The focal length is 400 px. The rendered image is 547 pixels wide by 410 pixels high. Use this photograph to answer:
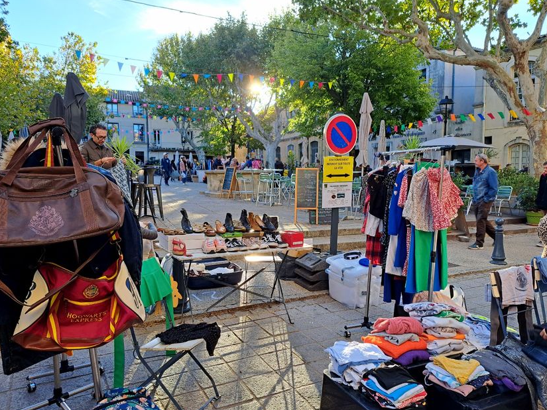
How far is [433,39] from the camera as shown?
14.9 meters

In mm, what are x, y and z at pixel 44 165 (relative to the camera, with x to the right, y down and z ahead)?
(-1180, -201, 2043)

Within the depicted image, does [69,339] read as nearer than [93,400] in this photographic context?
Yes

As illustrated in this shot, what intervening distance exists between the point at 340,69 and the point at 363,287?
1452 cm

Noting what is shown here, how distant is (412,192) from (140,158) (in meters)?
49.7

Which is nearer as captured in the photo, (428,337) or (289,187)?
(428,337)

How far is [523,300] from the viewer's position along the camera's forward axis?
9.73 ft

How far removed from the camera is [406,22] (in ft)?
45.4

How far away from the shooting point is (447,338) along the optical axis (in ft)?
9.68

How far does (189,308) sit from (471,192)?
33.2 ft

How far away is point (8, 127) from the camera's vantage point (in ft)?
55.7

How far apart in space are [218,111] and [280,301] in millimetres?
25591

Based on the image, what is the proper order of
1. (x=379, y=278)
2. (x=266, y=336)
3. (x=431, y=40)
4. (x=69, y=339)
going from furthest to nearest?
(x=431, y=40)
(x=379, y=278)
(x=266, y=336)
(x=69, y=339)

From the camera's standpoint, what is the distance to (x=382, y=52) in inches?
676

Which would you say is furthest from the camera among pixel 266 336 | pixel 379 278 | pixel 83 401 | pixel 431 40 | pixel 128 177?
pixel 431 40

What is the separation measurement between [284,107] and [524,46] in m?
13.9

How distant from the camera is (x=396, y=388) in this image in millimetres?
2241

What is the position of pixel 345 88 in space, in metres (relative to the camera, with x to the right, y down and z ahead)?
(3.25, -5.24, 17.80)

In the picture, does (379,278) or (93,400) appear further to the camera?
(379,278)

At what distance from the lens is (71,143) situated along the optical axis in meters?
1.84

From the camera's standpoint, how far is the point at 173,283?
4170 mm

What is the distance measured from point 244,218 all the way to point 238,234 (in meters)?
0.42

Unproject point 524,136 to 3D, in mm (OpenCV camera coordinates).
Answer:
(13481, -3707, 21249)
